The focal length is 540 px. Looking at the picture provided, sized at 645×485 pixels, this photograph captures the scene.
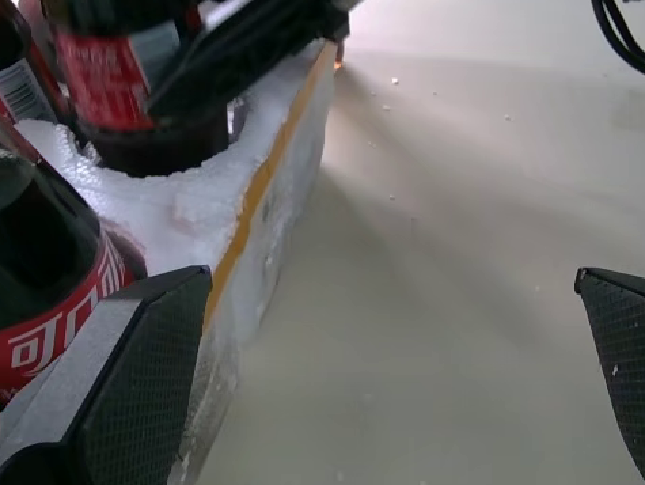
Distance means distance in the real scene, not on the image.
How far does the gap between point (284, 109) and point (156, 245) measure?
0.068m

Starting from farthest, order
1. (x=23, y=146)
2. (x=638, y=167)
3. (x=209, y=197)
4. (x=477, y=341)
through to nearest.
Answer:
(x=638, y=167), (x=477, y=341), (x=209, y=197), (x=23, y=146)

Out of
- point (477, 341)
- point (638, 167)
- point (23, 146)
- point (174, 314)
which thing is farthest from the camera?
point (638, 167)

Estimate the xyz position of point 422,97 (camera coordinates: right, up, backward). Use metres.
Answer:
(0.069, 0.100, -0.367)

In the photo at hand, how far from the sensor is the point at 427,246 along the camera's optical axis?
0.279m

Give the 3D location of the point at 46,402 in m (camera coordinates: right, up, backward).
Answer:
(-0.031, -0.018, -0.062)

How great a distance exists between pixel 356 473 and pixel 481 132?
0.232 metres

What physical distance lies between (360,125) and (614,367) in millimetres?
273

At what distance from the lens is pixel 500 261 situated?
274 millimetres

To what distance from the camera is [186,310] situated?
0.091m

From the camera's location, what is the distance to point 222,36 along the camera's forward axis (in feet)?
0.575

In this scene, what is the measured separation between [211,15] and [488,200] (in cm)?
18.8

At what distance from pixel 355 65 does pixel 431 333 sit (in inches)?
8.79

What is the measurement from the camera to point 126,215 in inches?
6.37

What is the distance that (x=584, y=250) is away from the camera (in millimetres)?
282

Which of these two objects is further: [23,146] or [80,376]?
[23,146]

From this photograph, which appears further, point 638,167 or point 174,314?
point 638,167

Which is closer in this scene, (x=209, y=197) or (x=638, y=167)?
(x=209, y=197)

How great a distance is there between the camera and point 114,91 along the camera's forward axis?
176mm

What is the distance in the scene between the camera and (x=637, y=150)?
34.3 cm

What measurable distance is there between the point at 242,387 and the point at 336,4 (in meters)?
0.155

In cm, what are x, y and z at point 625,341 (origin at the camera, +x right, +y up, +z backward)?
(4.9, -1.6, -8.4)

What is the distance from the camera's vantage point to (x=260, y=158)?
17.6 cm
